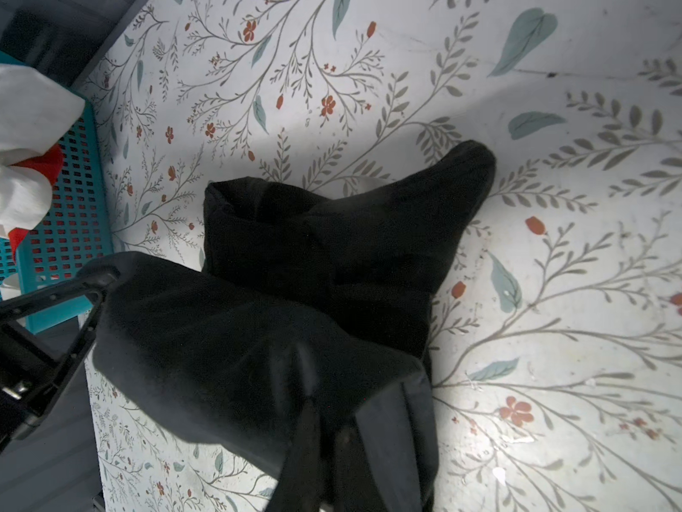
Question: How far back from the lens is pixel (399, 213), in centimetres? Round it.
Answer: 16 centimetres

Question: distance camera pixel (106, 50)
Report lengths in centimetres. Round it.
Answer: 39 centimetres

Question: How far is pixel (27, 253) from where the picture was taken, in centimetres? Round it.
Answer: 32 centimetres

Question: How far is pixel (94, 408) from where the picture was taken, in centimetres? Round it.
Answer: 52 centimetres

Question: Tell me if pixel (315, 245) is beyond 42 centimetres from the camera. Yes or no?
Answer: no

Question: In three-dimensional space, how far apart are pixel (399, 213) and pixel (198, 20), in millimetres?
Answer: 277 millimetres

